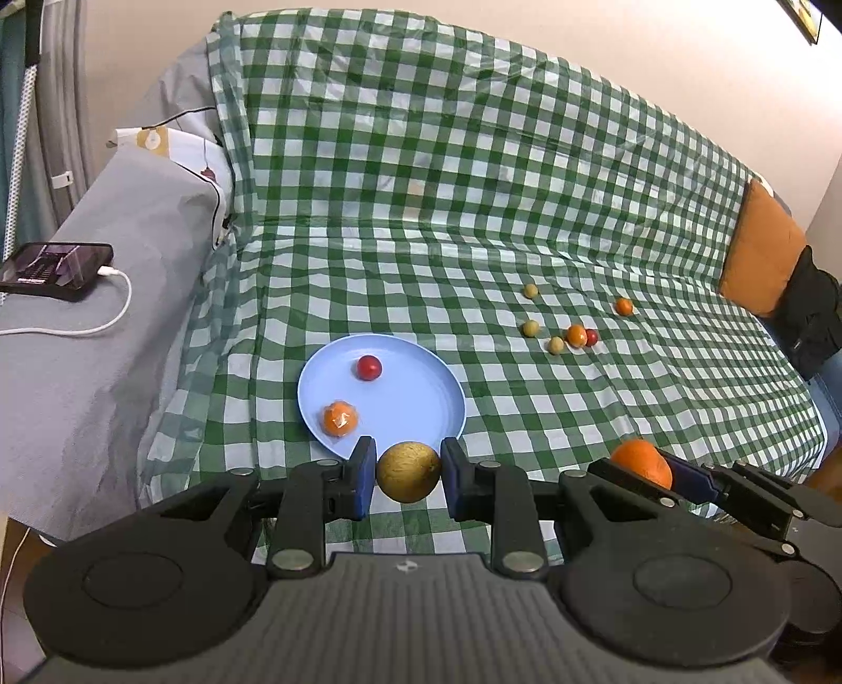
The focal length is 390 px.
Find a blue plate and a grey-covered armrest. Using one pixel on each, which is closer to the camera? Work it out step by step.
Blue plate: pixel (416, 400), depth ≈ 47.6 cm
Grey-covered armrest: pixel (77, 402), depth ≈ 22.7 cm
Depths: 22.7 < 47.6
Closer: grey-covered armrest
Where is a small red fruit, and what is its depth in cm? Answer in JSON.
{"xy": [369, 366], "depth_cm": 47.4}
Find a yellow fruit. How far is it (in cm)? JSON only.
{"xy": [410, 466], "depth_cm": 12.7}
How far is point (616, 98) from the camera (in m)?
0.652
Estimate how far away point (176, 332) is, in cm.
43.4
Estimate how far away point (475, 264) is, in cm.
72.0
